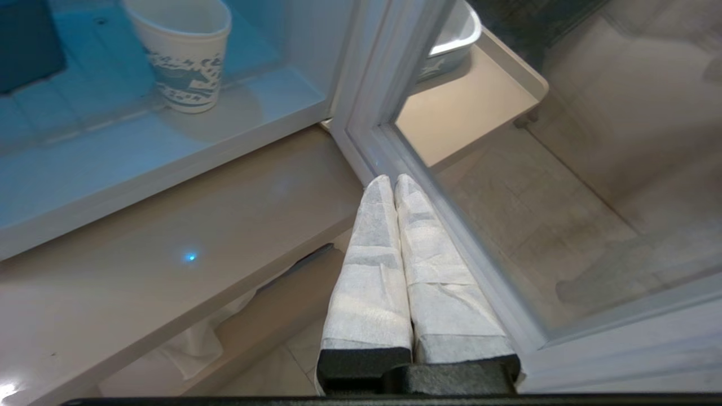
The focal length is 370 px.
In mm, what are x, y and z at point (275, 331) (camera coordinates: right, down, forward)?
(-198, 285, 840)

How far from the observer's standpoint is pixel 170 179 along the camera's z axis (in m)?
0.359

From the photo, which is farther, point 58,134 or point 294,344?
point 294,344

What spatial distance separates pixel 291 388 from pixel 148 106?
3.387 feet

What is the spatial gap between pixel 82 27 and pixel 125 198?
0.198m

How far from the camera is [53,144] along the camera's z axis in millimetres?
318

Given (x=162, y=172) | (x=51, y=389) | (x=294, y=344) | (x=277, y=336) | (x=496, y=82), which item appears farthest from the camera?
(x=294, y=344)

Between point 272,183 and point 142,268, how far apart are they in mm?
156

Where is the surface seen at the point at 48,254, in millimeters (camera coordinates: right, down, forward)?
(-276, 42, 321)

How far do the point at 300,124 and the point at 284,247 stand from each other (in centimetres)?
15.0

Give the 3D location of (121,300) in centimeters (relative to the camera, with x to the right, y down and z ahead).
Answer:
(-21.0, 8.2, 32.0)

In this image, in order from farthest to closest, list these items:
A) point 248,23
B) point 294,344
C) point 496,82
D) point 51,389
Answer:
1. point 294,344
2. point 496,82
3. point 248,23
4. point 51,389

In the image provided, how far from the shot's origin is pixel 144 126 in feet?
1.153

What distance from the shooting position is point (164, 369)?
72.0 cm

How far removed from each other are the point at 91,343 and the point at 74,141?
176 millimetres

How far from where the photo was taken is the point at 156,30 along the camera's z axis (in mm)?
281

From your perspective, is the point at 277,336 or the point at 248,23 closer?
the point at 248,23

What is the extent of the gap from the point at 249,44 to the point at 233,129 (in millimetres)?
127

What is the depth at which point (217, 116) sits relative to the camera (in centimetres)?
38.1

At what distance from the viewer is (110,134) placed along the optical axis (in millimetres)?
338

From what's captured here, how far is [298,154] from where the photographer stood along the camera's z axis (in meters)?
0.456

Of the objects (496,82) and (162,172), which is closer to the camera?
(162,172)

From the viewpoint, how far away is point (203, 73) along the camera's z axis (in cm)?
32.3
